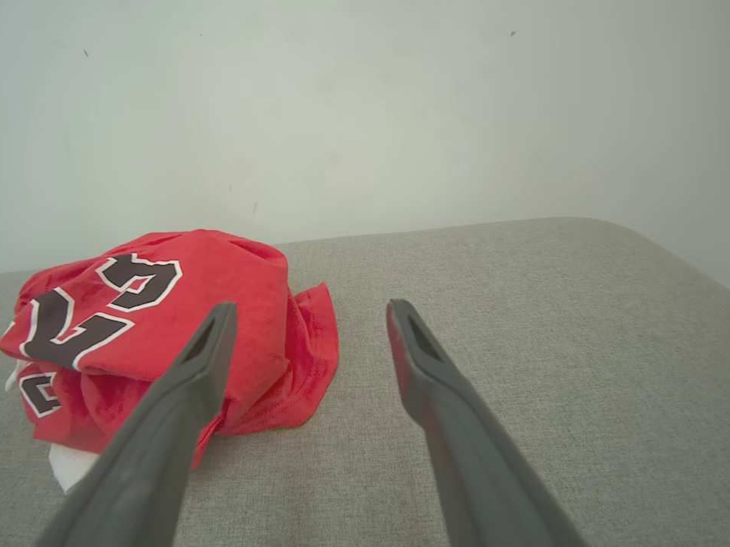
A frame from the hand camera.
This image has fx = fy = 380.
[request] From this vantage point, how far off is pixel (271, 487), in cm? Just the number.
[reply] 19
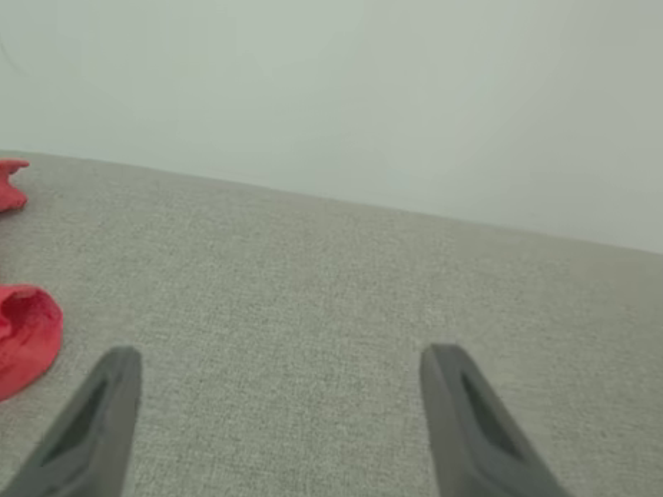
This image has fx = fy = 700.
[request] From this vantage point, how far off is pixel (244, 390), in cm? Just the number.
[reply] 26
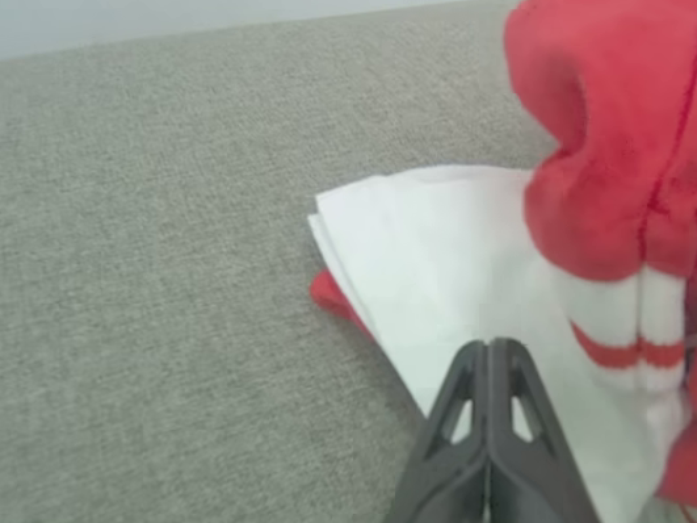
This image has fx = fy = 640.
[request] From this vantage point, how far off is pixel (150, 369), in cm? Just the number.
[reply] 15
